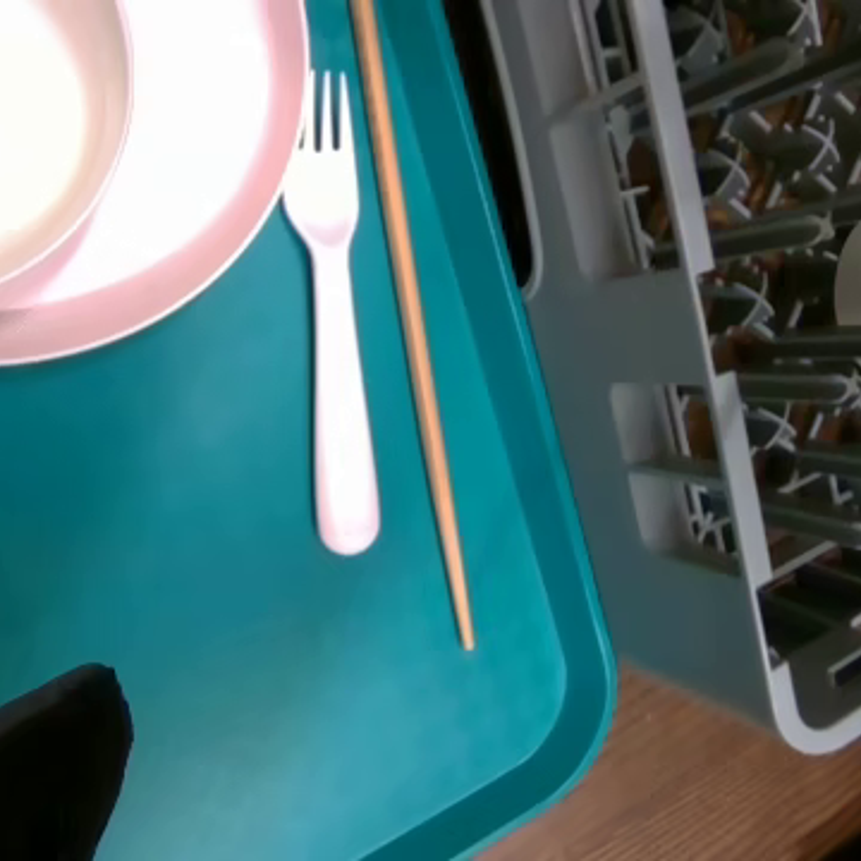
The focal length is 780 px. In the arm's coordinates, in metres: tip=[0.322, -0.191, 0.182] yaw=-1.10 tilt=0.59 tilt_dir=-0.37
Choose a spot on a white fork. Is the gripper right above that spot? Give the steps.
White fork: pixel (319, 175)
Where the gripper would land: (250, 492)
Gap right in the picture: about 0.022 m
Gap up in the picture: about 0.105 m
Picture right, in the arm's axes = (cos(yaw), sin(yaw)) = (cos(-1.10), sin(-1.10)) = (0.454, -0.891)
Picture up, in the arm's axes = (-sin(yaw), cos(yaw)) = (0.891, 0.454)
Move = gap right * picture right + gap up * picture up = 0.022 * (0.454, -0.891) + 0.105 * (0.891, 0.454) = (0.104, 0.028) m
New position = tip + move = (0.322, -0.191) + (0.104, 0.028) = (0.426, -0.163) m
Length of the move = sqrt(0.104^2 + 0.028^2) = 0.108 m
Lined up (within 0.02 m)? 0.108 >= 0.02, so no
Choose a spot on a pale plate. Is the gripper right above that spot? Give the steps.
Pale plate: pixel (192, 194)
Where the gripper would land: (250, 492)
Gap right in the picture: about -0.017 m
Gap up in the picture: about 0.095 m
Picture right, in the arm's axes = (cos(yaw), sin(yaw)) = (cos(-1.10), sin(-1.10)) = (0.454, -0.891)
Picture up, in the arm's axes = (-sin(yaw), cos(yaw)) = (0.891, 0.454)
Move = gap right * picture right + gap up * picture up = -0.017 * (0.454, -0.891) + 0.095 * (0.891, 0.454) = (0.077, 0.058) m
New position = tip + move = (0.322, -0.191) + (0.077, 0.058) = (0.399, -0.133) m
Length of the move = sqrt(0.077^2 + 0.058^2) = 0.096 m
Lined up (within 0.02 m)? 0.096 >= 0.02, so no
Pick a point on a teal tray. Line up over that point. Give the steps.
Teal tray: pixel (15, 524)
Where the gripper would land: (250, 492)
Gap right in the picture: about -0.068 m
Gap up in the picture: about -0.007 m
Picture right, in the arm's axes = (cos(yaw), sin(yaw)) = (cos(-1.10), sin(-1.10)) = (0.454, -0.891)
Picture up, in the arm's axes = (-sin(yaw), cos(yaw)) = (0.891, 0.454)
Move = gap right * picture right + gap up * picture up = -0.068 * (0.454, -0.891) + (-0.007) * (0.891, 0.454) = (-0.037, 0.057) m
New position = tip + move = (0.322, -0.191) + (-0.037, 0.057) = (0.285, -0.134) m
Length of the move = sqrt((-0.037)^2 + 0.057^2) = 0.068 m
Lined up before the move (within 0.02 m)? 0.068 >= 0.02, so no
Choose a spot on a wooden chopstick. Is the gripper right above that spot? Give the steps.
Wooden chopstick: pixel (367, 34)
Where the gripper would land: (250, 492)
Gap right in the picture: about 0.039 m
Gap up in the picture: about 0.154 m
Picture right, in the arm's axes = (cos(yaw), sin(yaw)) = (cos(-1.10), sin(-1.10)) = (0.454, -0.891)
Picture up, in the arm's axes = (-sin(yaw), cos(yaw)) = (0.891, 0.454)
Move = gap right * picture right + gap up * picture up = 0.039 * (0.454, -0.891) + 0.154 * (0.891, 0.454) = (0.155, 0.035) m
New position = tip + move = (0.322, -0.191) + (0.155, 0.035) = (0.477, -0.156) m
Length of the move = sqrt(0.155^2 + 0.035^2) = 0.159 m
Lined up (within 0.02 m)? 0.159 >= 0.02, so no
